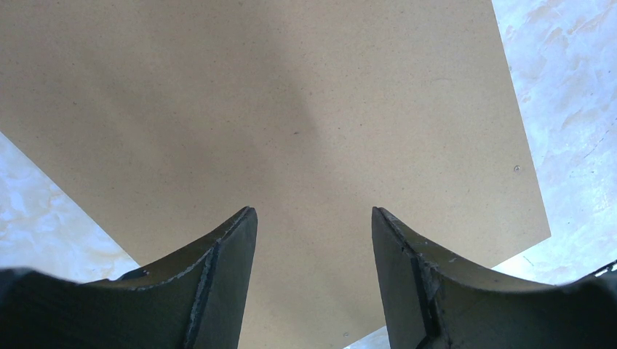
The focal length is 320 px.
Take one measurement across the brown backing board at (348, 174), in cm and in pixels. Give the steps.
True size ≈ 36.1 cm
Edge pixels: (48, 174), (535, 174)
Size in the image = 535 - 48 = 487 px
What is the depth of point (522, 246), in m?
0.286
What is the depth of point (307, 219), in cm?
24.3
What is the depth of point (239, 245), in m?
0.116
